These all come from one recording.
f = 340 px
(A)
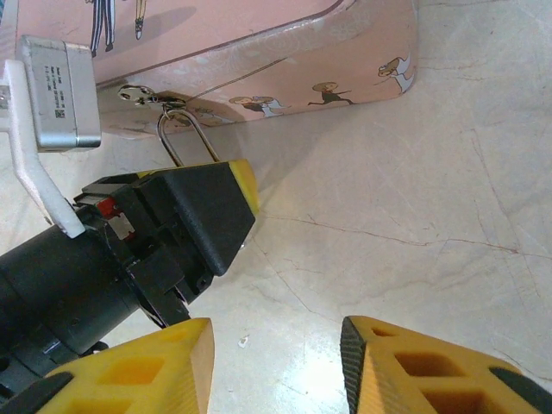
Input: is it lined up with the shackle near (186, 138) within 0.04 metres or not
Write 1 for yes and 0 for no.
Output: 0
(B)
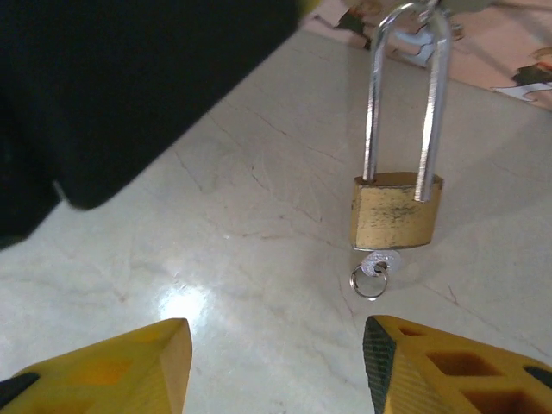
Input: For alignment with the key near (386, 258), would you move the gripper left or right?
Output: right
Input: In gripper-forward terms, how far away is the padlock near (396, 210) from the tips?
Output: roughly 0.039 metres
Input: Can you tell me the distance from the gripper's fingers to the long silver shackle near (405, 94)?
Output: roughly 0.104 metres
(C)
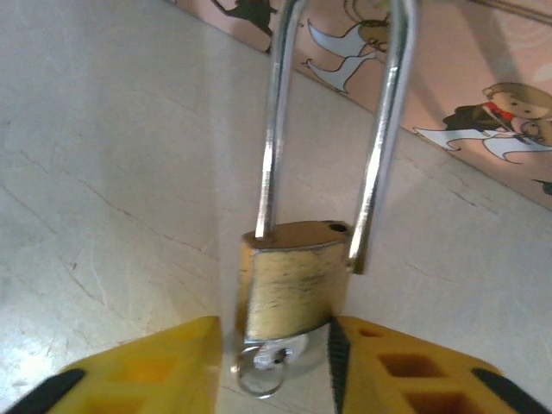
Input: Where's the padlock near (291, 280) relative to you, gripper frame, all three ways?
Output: right 0.003 metres, up 0.024 metres, back 0.006 metres
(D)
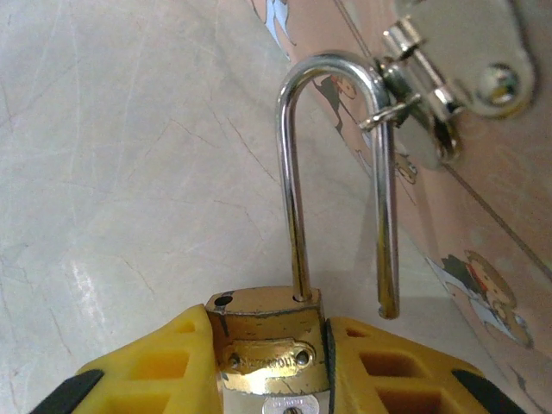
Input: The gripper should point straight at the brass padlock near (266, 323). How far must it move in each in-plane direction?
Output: left 0.003 metres, up 0.010 metres
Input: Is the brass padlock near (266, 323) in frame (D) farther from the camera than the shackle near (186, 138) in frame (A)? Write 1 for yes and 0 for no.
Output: 0
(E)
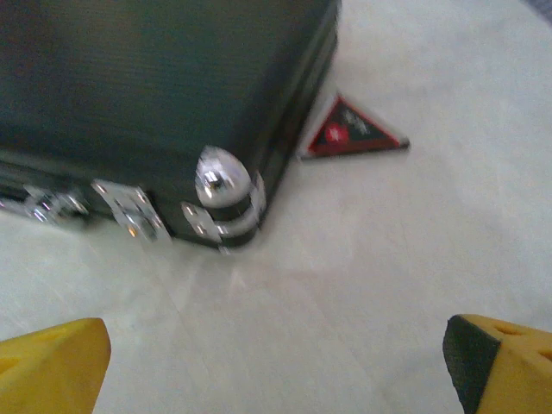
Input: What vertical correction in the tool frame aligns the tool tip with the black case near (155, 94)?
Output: up 0.052 metres
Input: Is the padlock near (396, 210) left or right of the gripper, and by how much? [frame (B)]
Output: right 0.042 metres
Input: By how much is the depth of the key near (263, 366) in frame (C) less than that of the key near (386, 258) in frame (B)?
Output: 0.042 metres
